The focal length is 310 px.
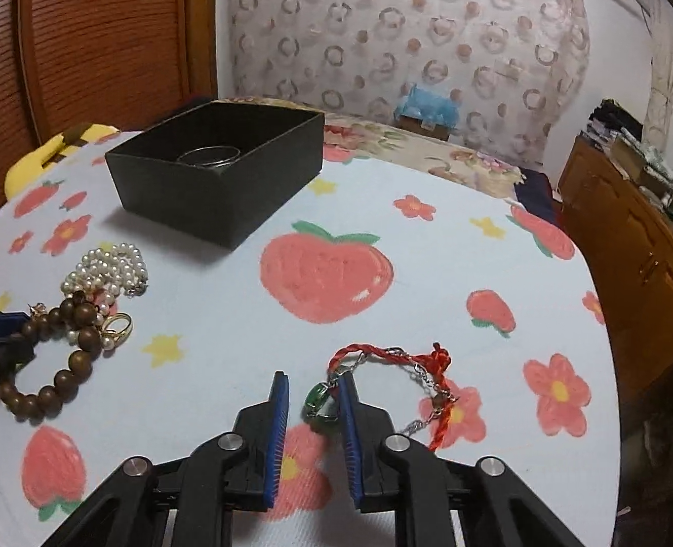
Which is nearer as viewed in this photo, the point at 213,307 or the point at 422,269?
the point at 213,307

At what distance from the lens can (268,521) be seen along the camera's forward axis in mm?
88

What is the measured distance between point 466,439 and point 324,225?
161 mm

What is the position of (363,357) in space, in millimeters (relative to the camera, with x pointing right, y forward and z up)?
(13, 145, -40)

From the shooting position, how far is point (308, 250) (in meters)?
0.196

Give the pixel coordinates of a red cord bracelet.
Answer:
(437, 370)

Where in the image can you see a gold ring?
[118, 327]

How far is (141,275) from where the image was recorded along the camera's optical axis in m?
0.162

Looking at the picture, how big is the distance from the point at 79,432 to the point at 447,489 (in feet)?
0.515

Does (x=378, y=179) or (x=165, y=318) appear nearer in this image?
(x=165, y=318)

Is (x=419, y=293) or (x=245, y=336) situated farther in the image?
(x=419, y=293)

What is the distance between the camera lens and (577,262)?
0.749 ft

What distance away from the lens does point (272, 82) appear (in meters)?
1.893

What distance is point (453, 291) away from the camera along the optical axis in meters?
0.183

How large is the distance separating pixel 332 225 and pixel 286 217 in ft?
0.108

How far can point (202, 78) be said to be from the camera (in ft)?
5.599

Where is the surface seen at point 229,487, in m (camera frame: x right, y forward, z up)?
(-0.025, 0.058, -0.051)

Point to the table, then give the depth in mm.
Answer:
[366, 198], 247 mm

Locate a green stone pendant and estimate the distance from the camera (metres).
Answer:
[320, 403], 0.127 metres

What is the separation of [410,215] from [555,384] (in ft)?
0.522

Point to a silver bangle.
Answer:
(209, 156)

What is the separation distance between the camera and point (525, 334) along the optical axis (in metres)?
0.164
